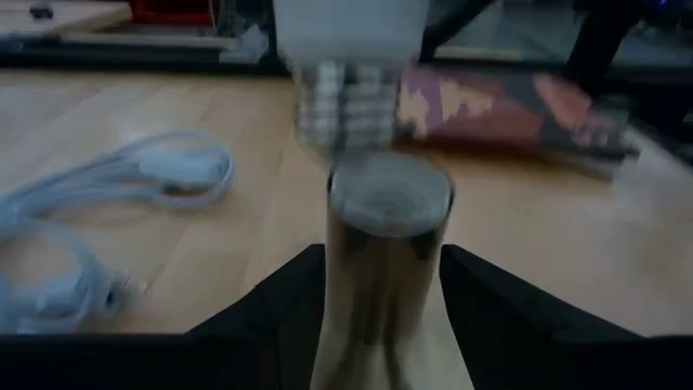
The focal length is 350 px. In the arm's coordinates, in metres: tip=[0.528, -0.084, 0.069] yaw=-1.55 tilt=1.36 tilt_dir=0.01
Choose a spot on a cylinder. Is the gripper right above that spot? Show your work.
Cylinder: at (390, 232)
Going straight down, the gripper lands at: (381, 259)
Gap right in the image ≈ 0.001 m
Gap up in the image ≈ -0.007 m (as if seen from straight overhead; perspective puts the point's pixel above the landing spot)
Image right, in the arm's axes = (cos(yaw), sin(yaw)) = (cos(-1.55), sin(-1.55)) = (0.021, -1.000)
Image up, in the arm's axes = (-sin(yaw), cos(yaw)) = (1.000, 0.021)
Move = gap right × image right + gap up × image up = 0.001 × (0.021, -1.000) + (-0.007) × (1.000, 0.021) = (-0.007, -0.001) m
Goal = tip + move = (0.528, -0.084) + (-0.007, -0.001) = (0.521, -0.085) m
Length of the move = √((-0.007)² + (-0.001)²) = 0.007 m
Lined up (within 0.02 m)? 0.007 < 0.02, so yes
